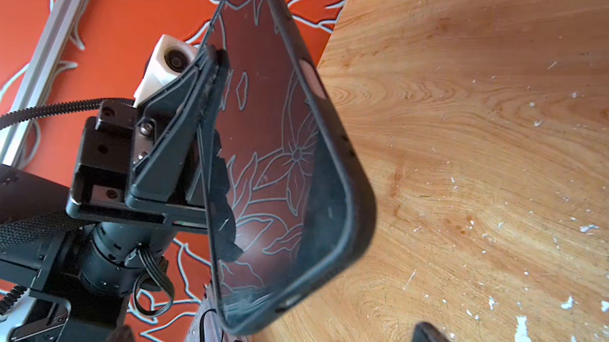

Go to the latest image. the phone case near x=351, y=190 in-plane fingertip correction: Right 1.9 centimetres / up 4.4 centimetres.
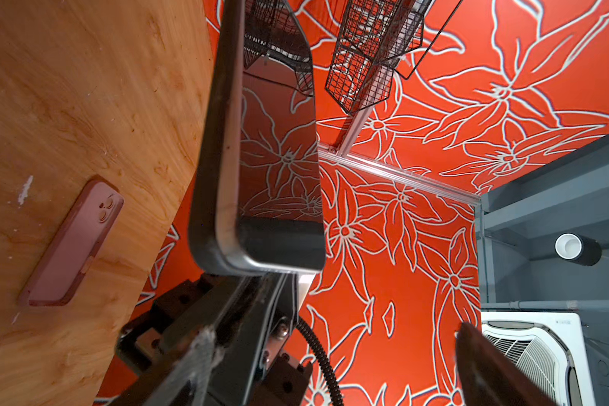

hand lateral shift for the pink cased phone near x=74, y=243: Left 32.5 centimetres.
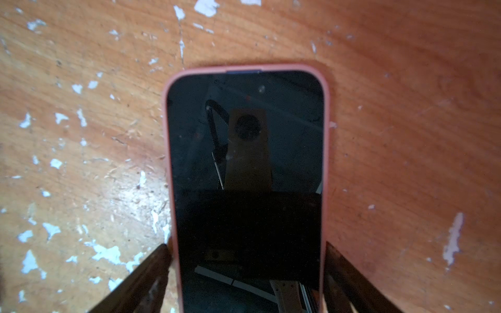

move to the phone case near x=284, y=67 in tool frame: Right 2.1 centimetres / up 8.3 centimetres / forward 3.1 centimetres.
